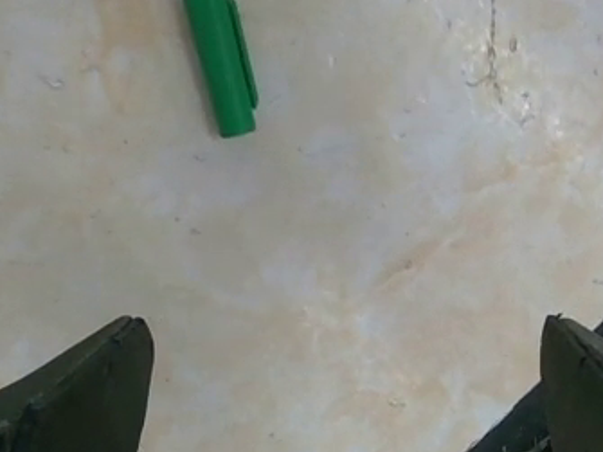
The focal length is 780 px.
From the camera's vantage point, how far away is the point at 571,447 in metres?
0.12

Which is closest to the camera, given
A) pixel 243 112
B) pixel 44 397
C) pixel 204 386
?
pixel 44 397

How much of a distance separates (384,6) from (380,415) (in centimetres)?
13.1

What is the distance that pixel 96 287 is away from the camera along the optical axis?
0.24 metres

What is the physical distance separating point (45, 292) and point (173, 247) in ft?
0.13

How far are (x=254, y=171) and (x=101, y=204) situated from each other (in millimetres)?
46

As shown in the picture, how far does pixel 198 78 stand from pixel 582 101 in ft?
0.40

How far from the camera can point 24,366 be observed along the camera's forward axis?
238mm

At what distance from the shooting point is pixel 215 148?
0.23 metres

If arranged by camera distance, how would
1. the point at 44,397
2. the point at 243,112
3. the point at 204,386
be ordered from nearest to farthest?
the point at 44,397 < the point at 243,112 < the point at 204,386

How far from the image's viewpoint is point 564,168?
0.25 m

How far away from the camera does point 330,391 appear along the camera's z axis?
25.3 cm

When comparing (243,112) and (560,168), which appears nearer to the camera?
(243,112)

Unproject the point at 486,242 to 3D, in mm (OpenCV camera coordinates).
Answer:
(61, 5, 252)

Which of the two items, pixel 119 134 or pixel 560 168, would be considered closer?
pixel 119 134

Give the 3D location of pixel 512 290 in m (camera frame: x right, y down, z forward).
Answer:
(0.070, 0.022, 0.256)

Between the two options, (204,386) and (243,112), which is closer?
(243,112)

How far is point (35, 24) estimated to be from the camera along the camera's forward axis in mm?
223

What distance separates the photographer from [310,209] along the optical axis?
24.2cm

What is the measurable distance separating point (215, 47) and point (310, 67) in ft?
0.10

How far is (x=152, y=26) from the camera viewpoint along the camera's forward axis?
227 millimetres

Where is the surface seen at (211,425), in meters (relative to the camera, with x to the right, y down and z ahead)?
(-0.029, 0.064, 0.250)

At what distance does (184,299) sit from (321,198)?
5.2 cm
